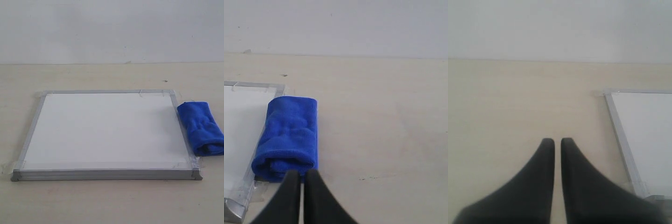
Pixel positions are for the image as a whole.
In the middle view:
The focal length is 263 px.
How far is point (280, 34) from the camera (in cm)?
64.2
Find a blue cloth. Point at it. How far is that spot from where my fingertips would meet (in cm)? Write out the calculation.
Where the fingertips would meet: pixel (304, 187), depth ≈ 12.0 cm
Blue cloth: pixel (290, 139), depth ≈ 35.5 cm
Ahead = object depth − fingertip depth = 35.5 − 12.0 = 23.5 cm
Right of the fingertips ≈ -2.0 cm
Down from the fingertips ≈ -0.2 cm
Distance = √(ahead² + right² + down²) = √(23.5² + (-2.0)² + (-0.2)²) = 23.6 cm
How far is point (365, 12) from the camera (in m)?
0.587
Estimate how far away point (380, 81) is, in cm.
54.9
